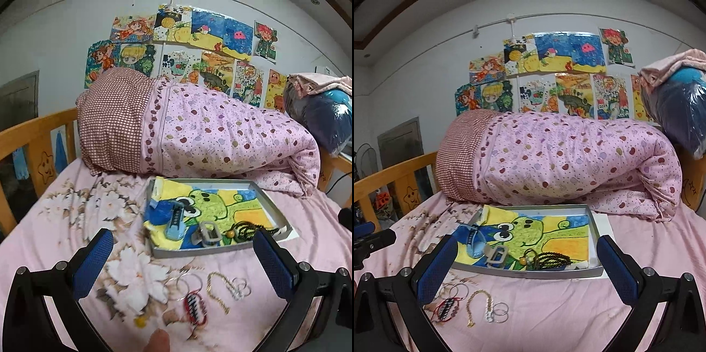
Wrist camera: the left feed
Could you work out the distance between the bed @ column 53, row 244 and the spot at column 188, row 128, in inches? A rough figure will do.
18 inches
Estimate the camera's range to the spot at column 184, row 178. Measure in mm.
504 millimeters
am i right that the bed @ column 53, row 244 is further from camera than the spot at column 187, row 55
no
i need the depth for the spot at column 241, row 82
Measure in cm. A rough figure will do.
106 centimeters
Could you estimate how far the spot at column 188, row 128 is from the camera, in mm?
487 millimeters
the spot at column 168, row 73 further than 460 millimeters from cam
yes
